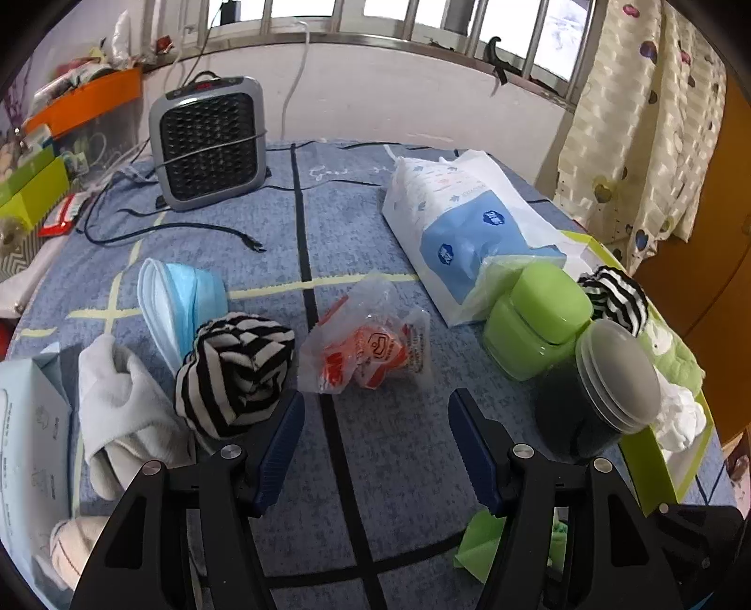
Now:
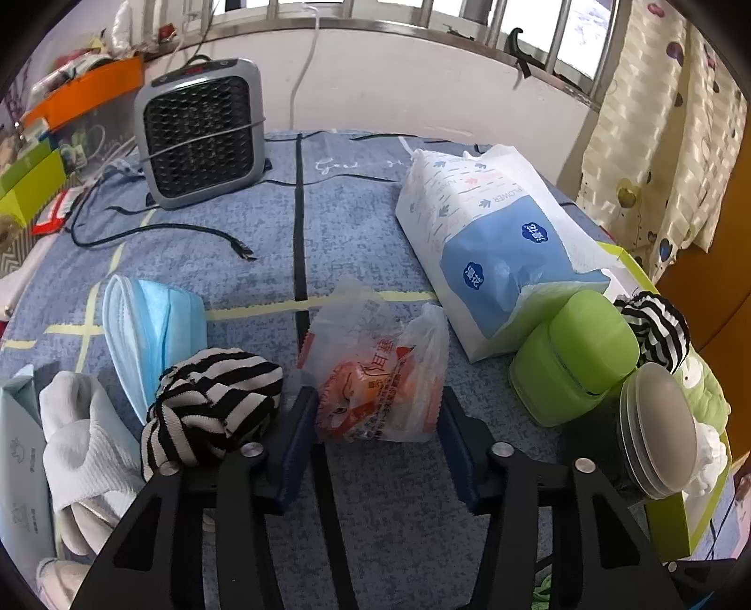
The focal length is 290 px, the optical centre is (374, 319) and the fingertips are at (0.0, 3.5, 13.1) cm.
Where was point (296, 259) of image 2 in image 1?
[300, 249]
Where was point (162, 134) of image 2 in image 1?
[176, 143]
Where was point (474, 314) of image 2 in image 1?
[448, 286]
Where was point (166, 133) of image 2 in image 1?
[181, 142]
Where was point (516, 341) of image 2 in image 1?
[485, 308]
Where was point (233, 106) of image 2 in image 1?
[240, 120]
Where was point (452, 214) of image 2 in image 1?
[428, 208]
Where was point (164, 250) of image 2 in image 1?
[181, 244]
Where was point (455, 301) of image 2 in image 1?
[433, 277]
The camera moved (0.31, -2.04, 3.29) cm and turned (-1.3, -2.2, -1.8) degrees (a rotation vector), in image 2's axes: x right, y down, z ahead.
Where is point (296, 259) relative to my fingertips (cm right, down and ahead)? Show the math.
In image 1: (300, 249)
Lens distortion: too large to triangulate
Estimated depth ≈ 17.6 cm
Right of the camera ≈ -4.9 cm
Down from the camera ≈ -3.8 cm
Offset = (right, down, depth) - fingertips = (-4.9, -3.8, 17.6) - (0.0, 3.5, 13.1) = (-4.9, -7.3, 4.5) cm
Would the fingertips close on that exact spot? no
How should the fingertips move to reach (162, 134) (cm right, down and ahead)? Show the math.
In image 1: (176, 143)
Lens distortion: too large to triangulate
Estimated depth ≈ 15.0 cm
Right of the camera ≈ -17.2 cm
Down from the camera ≈ -15.0 cm
Offset = (right, down, depth) - fingertips = (-17.2, -15.0, 15.0) - (0.0, 3.5, 13.1) = (-17.2, -18.5, 1.9) cm
Would the fingertips close on that exact spot? no
